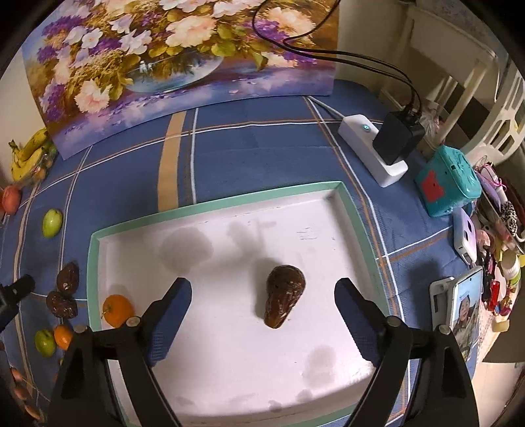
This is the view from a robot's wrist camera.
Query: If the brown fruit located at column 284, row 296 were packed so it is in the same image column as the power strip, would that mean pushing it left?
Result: No.
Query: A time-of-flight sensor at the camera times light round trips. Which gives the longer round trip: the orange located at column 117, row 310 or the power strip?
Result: The power strip.
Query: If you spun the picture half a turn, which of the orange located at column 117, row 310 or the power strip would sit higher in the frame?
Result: The orange.
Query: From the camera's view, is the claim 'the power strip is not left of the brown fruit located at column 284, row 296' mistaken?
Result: No.
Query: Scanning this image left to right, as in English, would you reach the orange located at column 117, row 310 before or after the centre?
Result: Before.
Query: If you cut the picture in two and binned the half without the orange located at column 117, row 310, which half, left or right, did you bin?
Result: Right.
